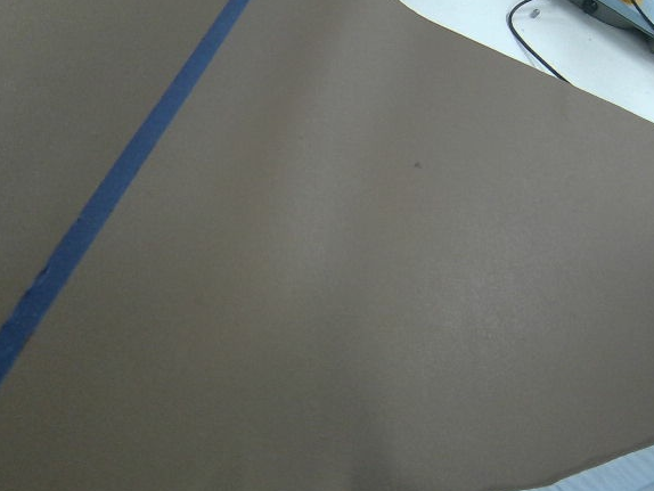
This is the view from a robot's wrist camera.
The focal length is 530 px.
how far the surface at column 506, row 417 from the surface at column 650, row 407
76 mm

Depth of the surface at column 643, row 30 minus depth of the surface at column 197, row 248?
342 mm

Please determine how far apart the surface at column 458, row 487 and the surface at column 643, row 30 are.
564 mm

Give me the depth of the surface at column 506, row 417.
215 mm

